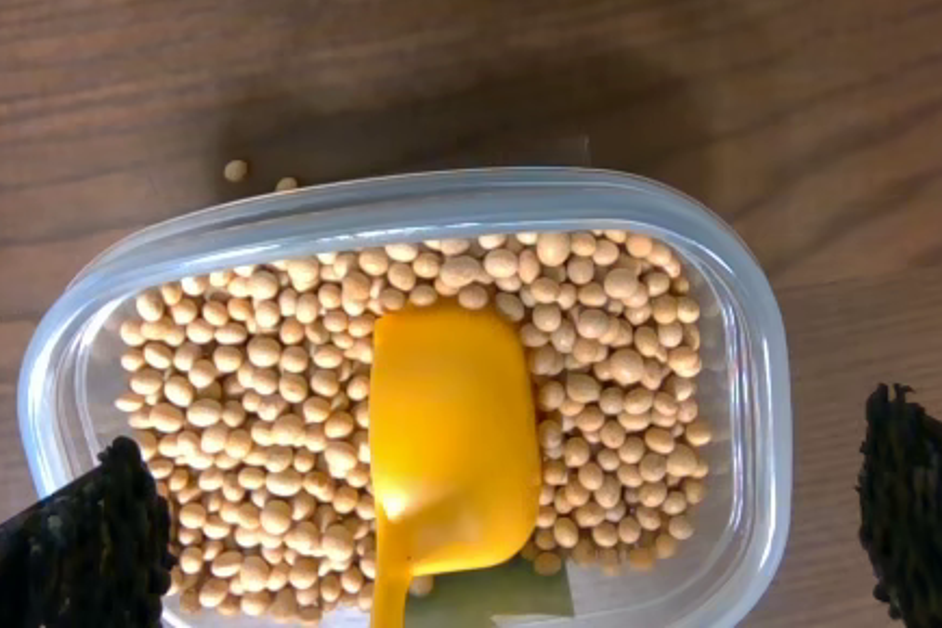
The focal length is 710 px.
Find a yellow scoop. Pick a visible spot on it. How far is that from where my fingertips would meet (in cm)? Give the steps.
Where the fingertips would meet: at (483, 492), depth ≈ 9.5 cm
Yellow scoop: at (455, 447), depth ≈ 15.5 cm
Ahead = object depth - fingertip depth = 15.5 - 9.5 = 6.0 cm
Right of the fingertips ≈ -0.6 cm
Down from the fingertips ≈ 1.2 cm
Distance = sqrt(ahead^2 + right^2 + down^2) = sqrt(6.0^2 + (-0.6)^2 + 1.2^2) = 6.1 cm
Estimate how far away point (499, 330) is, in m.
0.161
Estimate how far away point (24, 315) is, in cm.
21.7
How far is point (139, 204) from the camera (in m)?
0.209
